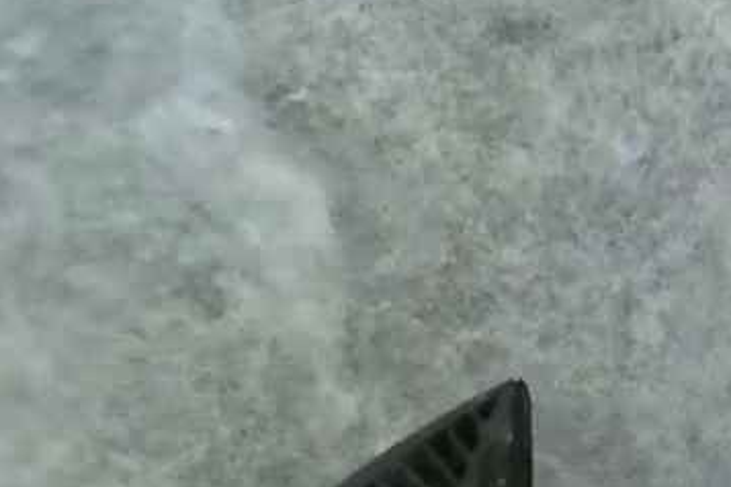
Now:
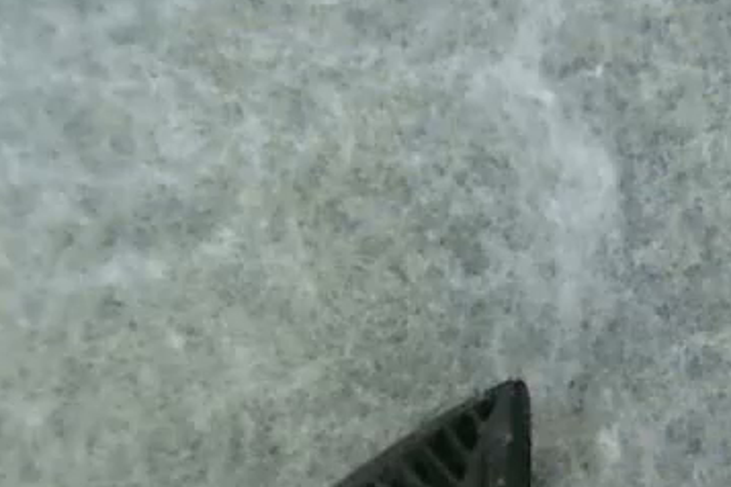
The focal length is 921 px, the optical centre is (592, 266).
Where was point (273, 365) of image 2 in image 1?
[15, 451]
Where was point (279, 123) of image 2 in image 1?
out of view
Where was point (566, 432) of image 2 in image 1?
[345, 454]
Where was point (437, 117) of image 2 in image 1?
[142, 170]
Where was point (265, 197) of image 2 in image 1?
out of view
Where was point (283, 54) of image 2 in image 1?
out of view
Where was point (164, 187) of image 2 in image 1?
out of view
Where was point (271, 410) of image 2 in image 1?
out of view
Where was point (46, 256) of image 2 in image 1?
out of view
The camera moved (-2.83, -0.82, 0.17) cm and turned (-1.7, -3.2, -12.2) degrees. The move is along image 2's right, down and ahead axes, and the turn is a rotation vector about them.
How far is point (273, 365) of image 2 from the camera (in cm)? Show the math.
Match in image 1: (15, 451)
Lens distortion: small
Corrected for the turn = (15, 451) rotated by (1.7, 3.2, 12.2) degrees = (64, 301)
Parallax in x = 64 - 273 = -209 px
Pixels from centre = 64 - 592 = -528 px
Depth = (focal length × move right - pixels from centre × move ahead) / parallax = (921 × (-2.83) - (-528) × 0.17) / (-209) = (-2606.43 - (-89.76)) / (-209) = -2516.67 / (-209) = 12.0 cm
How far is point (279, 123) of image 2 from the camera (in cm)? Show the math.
Match in image 1: out of view, so can't triangulate
Depth ≈ 12.3 cm
